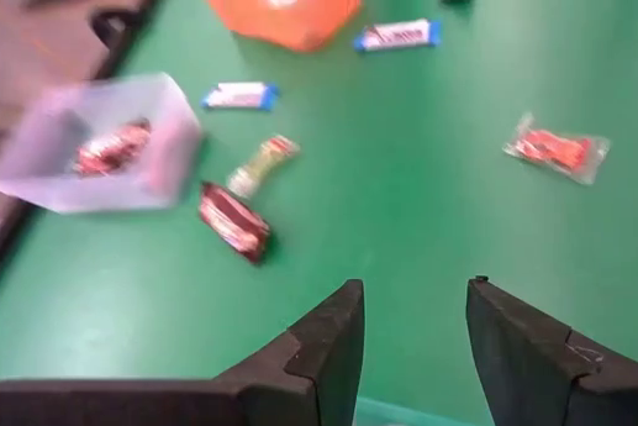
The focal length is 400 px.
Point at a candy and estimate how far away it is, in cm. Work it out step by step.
Location: (418, 32)
Edge pixels: (357, 38), (440, 31)
Apparent size = sqrt((440 - 357)^2 + (38 - 31)^2) = 83 px
Physical size: about 9.3 cm
Distance from the camera = focal length * physical size / apparent size = 400 * 9.3 / 83 = 44.8 cm
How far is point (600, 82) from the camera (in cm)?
35.5
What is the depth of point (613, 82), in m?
0.351
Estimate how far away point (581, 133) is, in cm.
33.3
